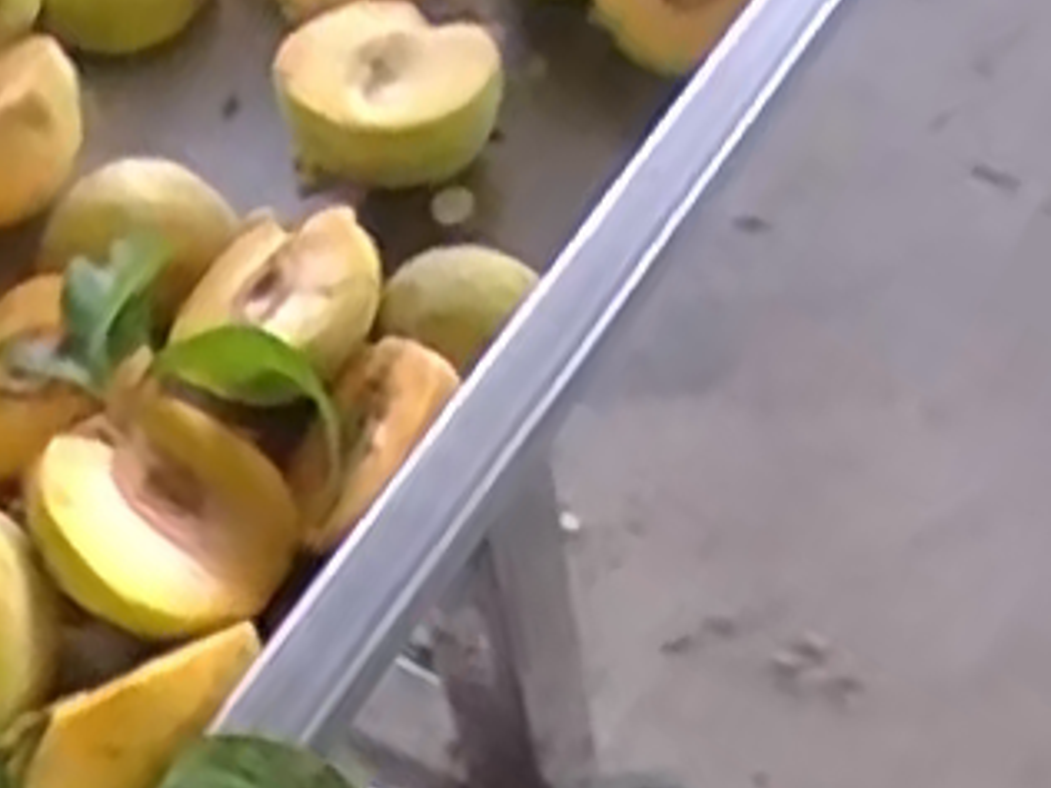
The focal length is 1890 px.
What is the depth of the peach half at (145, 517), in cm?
47.8
